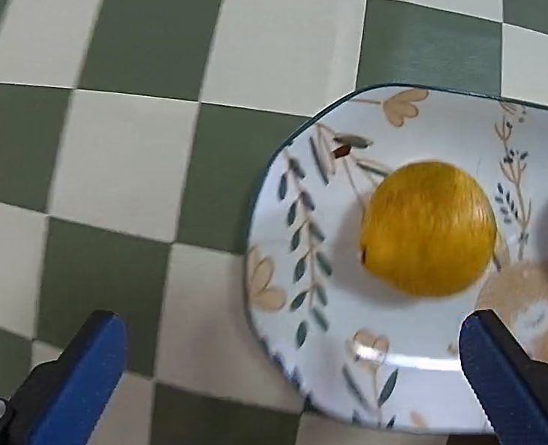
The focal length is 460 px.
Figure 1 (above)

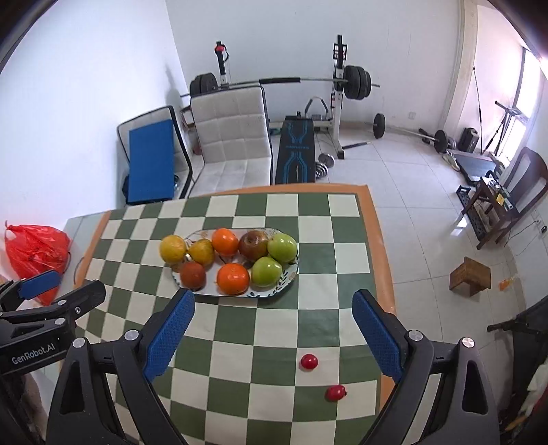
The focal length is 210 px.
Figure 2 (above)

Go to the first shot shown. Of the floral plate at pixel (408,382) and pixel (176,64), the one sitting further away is pixel (176,64).
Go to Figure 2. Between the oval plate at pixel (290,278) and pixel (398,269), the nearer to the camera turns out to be the oval plate at pixel (290,278).
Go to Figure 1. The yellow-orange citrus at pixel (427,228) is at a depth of 177 mm.
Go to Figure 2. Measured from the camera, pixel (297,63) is 1491 mm away.
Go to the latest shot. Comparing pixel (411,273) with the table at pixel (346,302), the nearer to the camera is the table at pixel (346,302).
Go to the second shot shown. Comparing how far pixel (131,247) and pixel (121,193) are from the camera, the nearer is pixel (131,247).
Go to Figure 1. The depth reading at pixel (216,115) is 245 mm.
